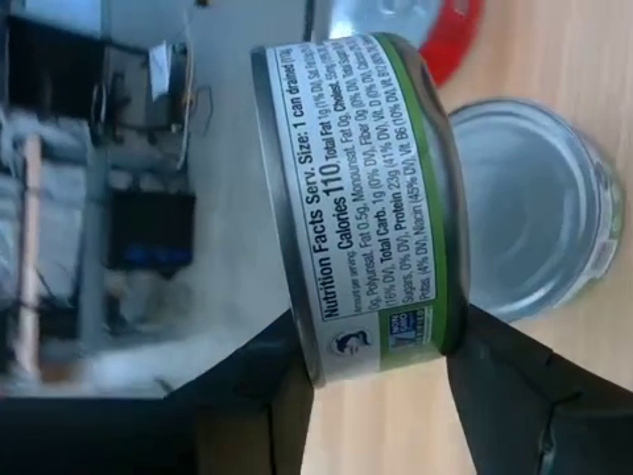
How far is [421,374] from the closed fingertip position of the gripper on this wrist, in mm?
120

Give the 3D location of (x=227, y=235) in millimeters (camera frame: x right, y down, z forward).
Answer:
(-486, -10, 2408)

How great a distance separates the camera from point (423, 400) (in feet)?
0.689

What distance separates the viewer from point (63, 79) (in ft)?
9.454

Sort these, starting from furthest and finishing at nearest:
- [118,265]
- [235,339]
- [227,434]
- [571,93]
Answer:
[118,265], [235,339], [571,93], [227,434]

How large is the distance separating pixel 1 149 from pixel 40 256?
26.63 inches

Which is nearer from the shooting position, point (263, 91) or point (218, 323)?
point (263, 91)

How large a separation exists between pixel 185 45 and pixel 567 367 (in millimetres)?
3287

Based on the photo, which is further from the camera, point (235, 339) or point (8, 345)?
point (8, 345)

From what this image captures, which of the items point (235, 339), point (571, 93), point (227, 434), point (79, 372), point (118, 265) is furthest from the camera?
point (79, 372)

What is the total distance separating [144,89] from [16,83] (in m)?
0.767

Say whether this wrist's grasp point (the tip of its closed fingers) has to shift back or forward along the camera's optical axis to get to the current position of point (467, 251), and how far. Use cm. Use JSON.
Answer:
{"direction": "back", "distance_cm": 3.3}

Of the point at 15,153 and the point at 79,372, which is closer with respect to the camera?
the point at 15,153

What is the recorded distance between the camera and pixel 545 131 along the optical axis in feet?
0.439

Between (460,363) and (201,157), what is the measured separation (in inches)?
109.48

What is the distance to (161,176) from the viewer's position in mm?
3012

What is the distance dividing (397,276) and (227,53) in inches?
104.09

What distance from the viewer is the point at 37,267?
256.7cm

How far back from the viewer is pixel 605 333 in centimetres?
14.6

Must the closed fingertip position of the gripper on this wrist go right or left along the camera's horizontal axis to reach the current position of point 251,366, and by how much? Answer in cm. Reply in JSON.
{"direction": "left", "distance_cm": 2.8}

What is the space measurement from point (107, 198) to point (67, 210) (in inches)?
12.08

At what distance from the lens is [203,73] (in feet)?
8.838

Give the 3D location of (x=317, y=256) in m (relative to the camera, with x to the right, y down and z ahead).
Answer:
(0.000, 0.003, 0.072)

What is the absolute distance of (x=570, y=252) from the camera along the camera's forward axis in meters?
0.125

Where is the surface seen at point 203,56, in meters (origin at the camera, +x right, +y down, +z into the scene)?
(-0.690, -1.120, 2.695)

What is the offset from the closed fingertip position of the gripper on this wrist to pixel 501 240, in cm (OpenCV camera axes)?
(4.6, -1.9, 3.4)

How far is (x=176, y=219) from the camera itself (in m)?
2.729
